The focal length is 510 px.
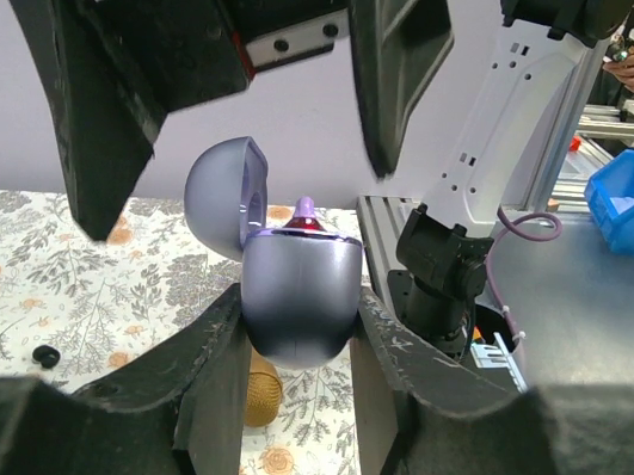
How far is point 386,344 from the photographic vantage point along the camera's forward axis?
9.8 centimetres

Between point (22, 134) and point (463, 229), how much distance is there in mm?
670

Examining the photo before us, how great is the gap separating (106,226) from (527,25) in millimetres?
415

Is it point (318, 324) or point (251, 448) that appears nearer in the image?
point (318, 324)

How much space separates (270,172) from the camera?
0.832 meters

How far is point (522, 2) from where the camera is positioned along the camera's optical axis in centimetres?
43.8

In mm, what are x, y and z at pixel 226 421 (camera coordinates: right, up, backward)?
(-19, -39, -107)

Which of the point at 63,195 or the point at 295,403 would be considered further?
the point at 63,195

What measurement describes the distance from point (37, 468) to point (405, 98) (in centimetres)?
13.2

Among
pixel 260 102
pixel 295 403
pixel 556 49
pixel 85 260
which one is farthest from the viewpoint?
pixel 260 102

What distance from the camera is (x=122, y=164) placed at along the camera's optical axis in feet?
0.565

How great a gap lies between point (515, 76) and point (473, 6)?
316mm

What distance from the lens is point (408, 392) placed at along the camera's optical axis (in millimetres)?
73

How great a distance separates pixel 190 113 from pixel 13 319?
377 millimetres

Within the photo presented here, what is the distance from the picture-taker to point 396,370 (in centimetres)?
8.5

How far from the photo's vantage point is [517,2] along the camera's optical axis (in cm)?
44.0

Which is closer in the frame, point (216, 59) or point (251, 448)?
point (216, 59)

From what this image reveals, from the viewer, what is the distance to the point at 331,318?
109mm

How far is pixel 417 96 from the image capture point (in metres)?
0.153

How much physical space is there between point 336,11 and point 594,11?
0.323 metres

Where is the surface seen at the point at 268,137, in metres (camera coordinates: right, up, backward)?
(-0.077, 0.155, -0.798)

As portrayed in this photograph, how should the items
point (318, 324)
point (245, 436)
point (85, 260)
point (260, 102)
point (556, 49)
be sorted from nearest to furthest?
point (318, 324), point (556, 49), point (245, 436), point (85, 260), point (260, 102)

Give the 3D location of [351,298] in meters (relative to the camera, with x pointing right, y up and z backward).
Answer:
(0.008, -0.014, -0.114)
